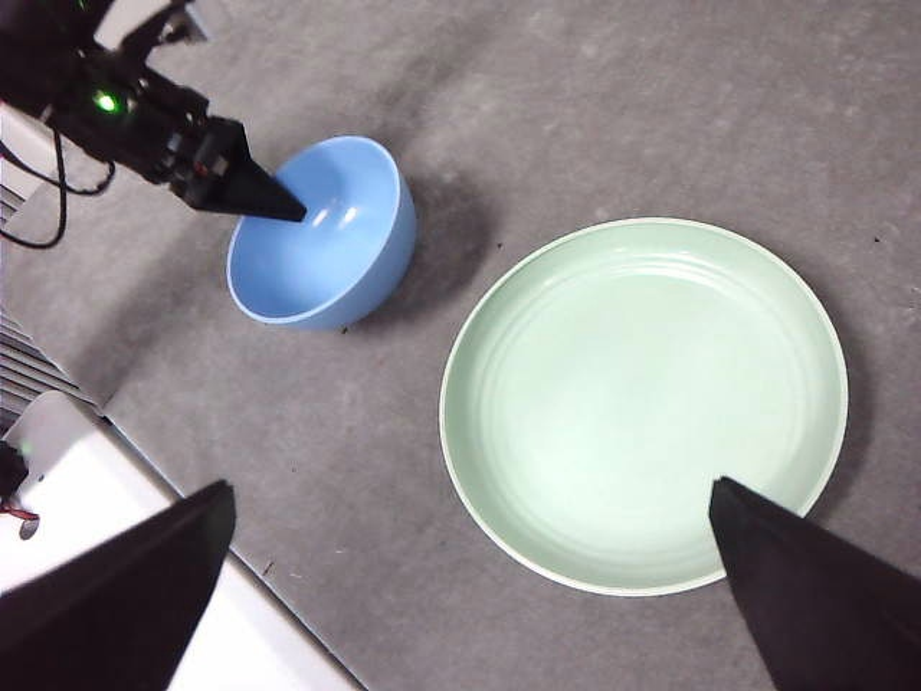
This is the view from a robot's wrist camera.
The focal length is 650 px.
With the least rotation, the arm should get the green plate @ (x=643, y=405) off the edge of the image. Should the camera yaw left or right?
Answer:
left
Which side of the green plate @ (x=643, y=405) do I nudge, right or left, so it ends up closer to the middle of the image?
Answer:
right
